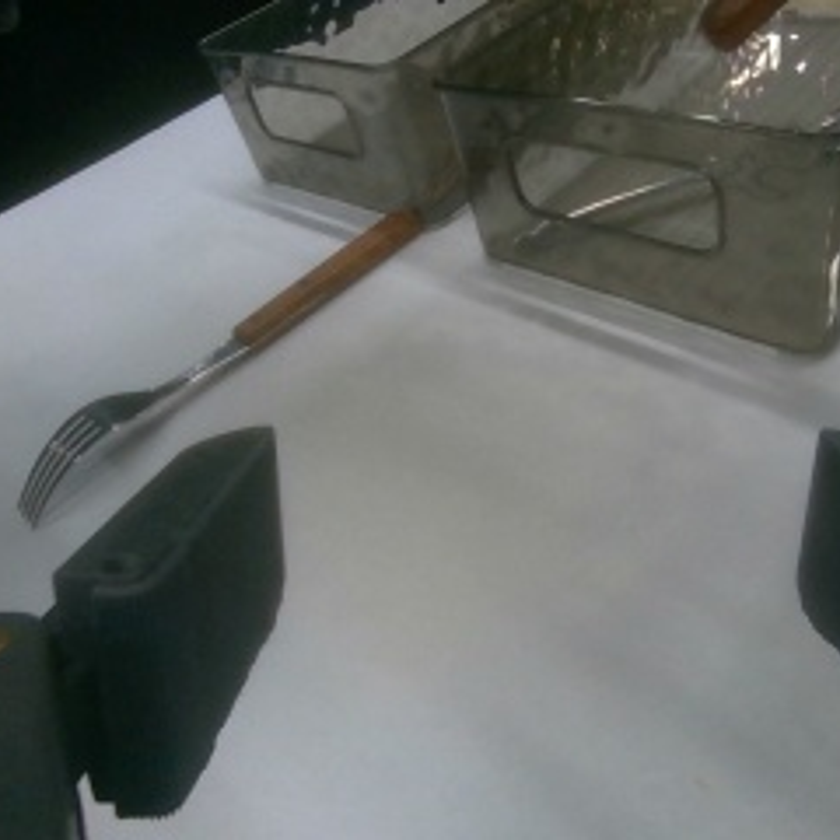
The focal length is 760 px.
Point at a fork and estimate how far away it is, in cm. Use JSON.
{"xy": [110, 414], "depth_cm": 28.5}
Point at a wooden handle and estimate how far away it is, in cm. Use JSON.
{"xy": [383, 239], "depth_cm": 34.1}
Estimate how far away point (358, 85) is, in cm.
31.7
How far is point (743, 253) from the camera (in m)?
0.228
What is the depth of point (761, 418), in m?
0.231
